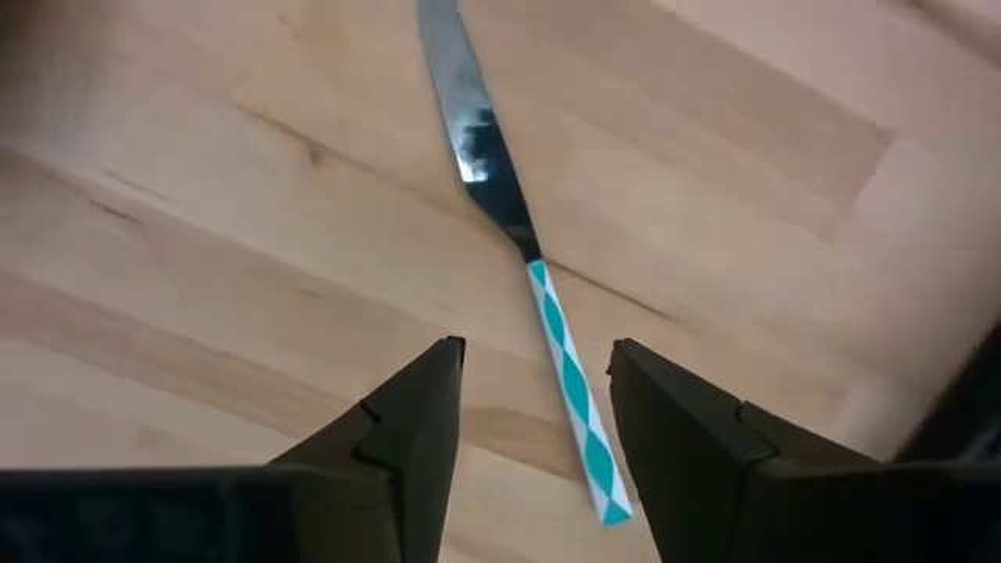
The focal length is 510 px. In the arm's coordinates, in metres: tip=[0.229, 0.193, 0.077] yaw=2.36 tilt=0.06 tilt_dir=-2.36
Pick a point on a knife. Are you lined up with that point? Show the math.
Knife: pixel (485, 163)
Where the gripper would land: (524, 261)
Offset right in the picture ≈ -0.014 m
Offset up in the picture ≈ 0.035 m
Picture right, in the arm's axes = (cos(yaw), sin(yaw)) = (cos(2.36), sin(2.36)) = (-0.710, 0.704)
Picture up, in the arm's axes = (-sin(yaw), cos(yaw)) = (-0.704, -0.710)
Move = offset right × picture right + offset up × picture up = -0.014 × (-0.710, 0.704) + 0.035 × (-0.704, -0.710) = (-0.015, -0.035) m
Target = tip + move = (0.229, 0.193) + (-0.015, -0.035) = (0.214, 0.158) m
Length of the move = √((-0.015)² + (-0.035)²) = 0.038 m
Lined up (within 0.02 m)? 0.038 ≥ 0.02, so no
